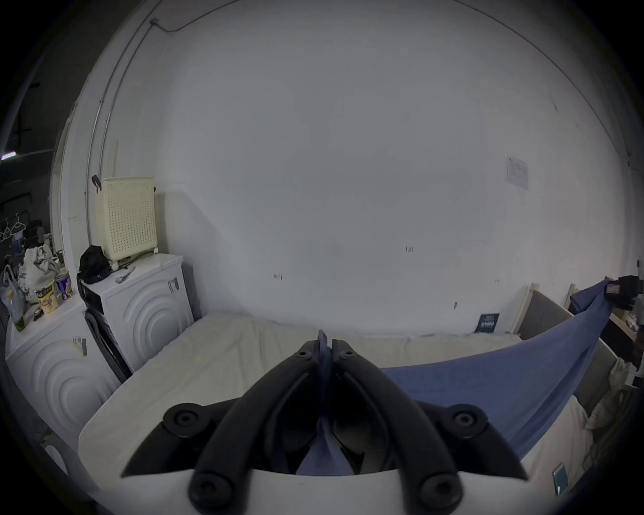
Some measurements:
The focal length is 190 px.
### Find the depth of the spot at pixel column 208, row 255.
103.4 centimetres

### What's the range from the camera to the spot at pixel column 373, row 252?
87.4 centimetres

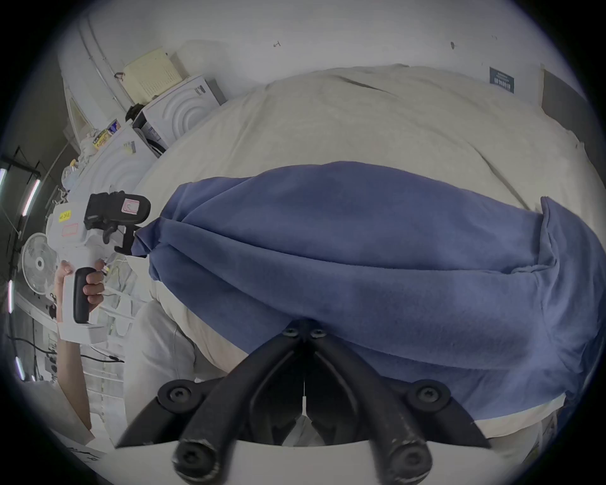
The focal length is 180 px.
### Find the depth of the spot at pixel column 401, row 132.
18.0 centimetres

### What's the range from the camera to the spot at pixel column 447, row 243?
10.1 centimetres

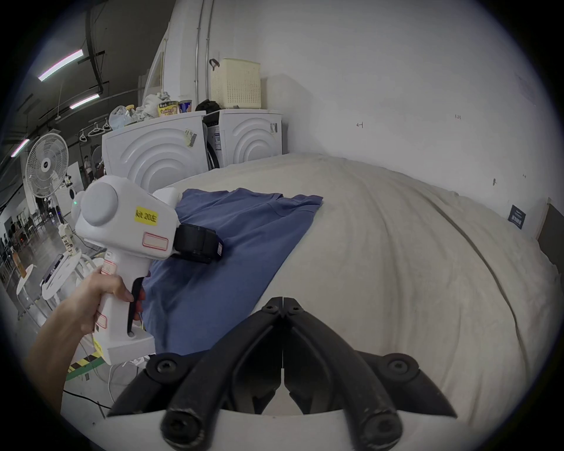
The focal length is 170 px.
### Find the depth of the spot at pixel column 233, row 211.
38.1 centimetres

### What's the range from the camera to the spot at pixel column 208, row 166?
87.5 centimetres

